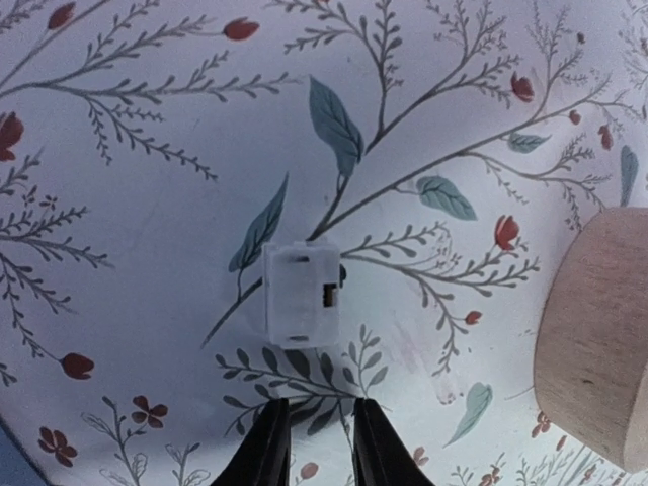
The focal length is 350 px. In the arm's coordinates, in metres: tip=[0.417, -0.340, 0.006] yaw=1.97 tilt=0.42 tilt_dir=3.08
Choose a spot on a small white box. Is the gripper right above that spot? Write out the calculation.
Small white box: pixel (301, 293)
Going straight down, the gripper lands at: (319, 406)
Gap right in the image ≈ -0.005 m
Gap up in the image ≈ 0.037 m
Image right, in the arm's axes = (cos(yaw), sin(yaw)) = (cos(1.97), sin(1.97)) = (-0.389, 0.921)
Image up, in the arm's axes = (-sin(yaw), cos(yaw)) = (-0.921, -0.389)
Move = gap right · image right + gap up · image up = -0.005 · (-0.389, 0.921) + 0.037 · (-0.921, -0.389) = (-0.032, -0.019) m
New position = tip + move = (0.417, -0.340) + (-0.032, -0.019) = (0.385, -0.359) m
Distance to move = √((-0.032)² + (-0.019)²) = 0.037 m
Lined up (within 0.02 m)? 0.037 ≥ 0.02, so no
